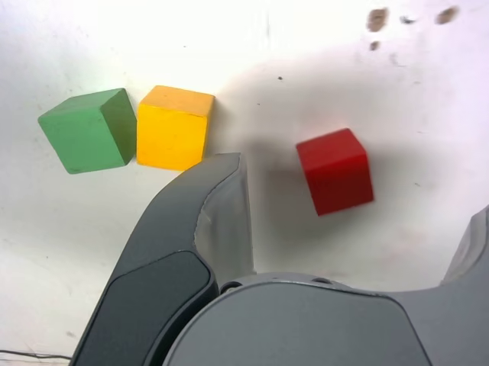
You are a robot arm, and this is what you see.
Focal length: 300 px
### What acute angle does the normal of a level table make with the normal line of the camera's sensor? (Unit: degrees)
~33 deg.

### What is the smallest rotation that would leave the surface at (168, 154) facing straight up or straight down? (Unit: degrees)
~1 deg.

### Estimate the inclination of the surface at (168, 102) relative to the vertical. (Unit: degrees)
~0 deg.

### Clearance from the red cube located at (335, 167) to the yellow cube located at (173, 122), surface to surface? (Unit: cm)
~6.3 cm.

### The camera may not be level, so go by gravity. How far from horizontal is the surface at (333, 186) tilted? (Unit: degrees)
~3 deg.

